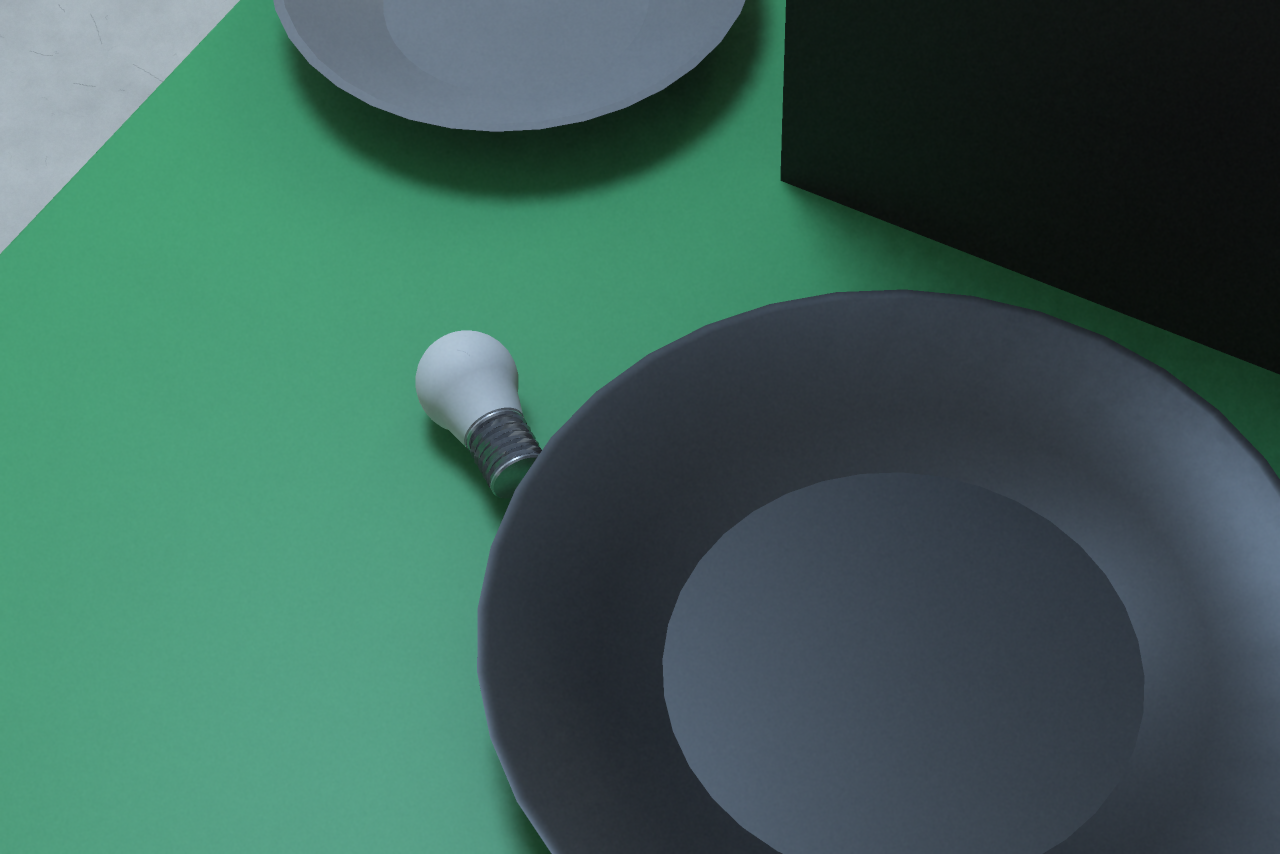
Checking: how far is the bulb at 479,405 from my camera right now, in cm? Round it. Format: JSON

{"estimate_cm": 65}

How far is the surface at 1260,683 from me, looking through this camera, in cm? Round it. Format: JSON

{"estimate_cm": 60}

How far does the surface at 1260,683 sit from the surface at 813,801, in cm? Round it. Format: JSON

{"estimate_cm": 11}

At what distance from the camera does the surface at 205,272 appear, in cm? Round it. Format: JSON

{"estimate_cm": 71}

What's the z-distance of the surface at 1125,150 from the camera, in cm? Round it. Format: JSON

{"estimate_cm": 65}

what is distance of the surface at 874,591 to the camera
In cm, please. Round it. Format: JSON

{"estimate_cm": 64}

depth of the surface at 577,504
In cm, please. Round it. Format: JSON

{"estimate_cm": 64}

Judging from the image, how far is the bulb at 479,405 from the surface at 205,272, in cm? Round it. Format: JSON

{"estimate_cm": 11}

